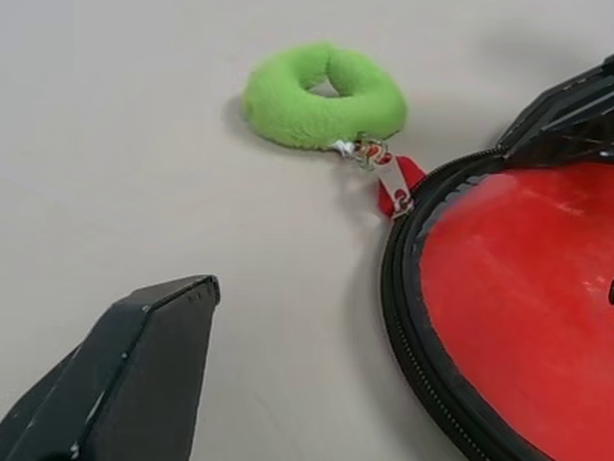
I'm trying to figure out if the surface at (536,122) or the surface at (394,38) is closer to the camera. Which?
surface at (536,122)
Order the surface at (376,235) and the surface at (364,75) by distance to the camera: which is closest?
surface at (376,235)
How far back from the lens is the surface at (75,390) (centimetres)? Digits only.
6.8
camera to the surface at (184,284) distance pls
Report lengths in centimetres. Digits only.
9.5
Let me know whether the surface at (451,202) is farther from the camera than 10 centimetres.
Yes.
